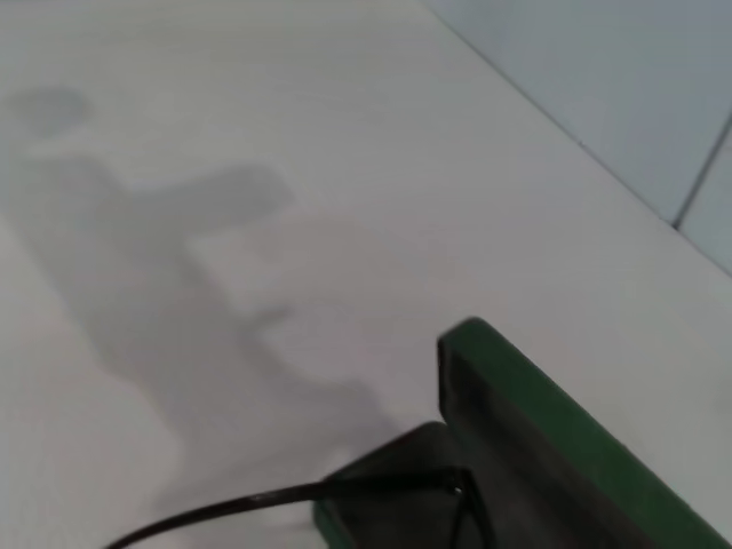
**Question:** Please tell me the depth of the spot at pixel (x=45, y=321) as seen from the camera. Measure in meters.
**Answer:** roughly 0.297 meters

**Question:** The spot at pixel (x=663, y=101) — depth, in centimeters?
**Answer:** roughly 38.5 centimeters

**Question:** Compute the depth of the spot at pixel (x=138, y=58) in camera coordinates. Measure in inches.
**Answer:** roughly 17.7 inches

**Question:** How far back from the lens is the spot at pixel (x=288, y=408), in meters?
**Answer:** roughly 0.288 meters

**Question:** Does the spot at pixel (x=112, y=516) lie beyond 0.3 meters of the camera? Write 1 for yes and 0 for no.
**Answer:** 0

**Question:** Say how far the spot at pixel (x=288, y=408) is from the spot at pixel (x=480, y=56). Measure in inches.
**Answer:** roughly 12.8 inches

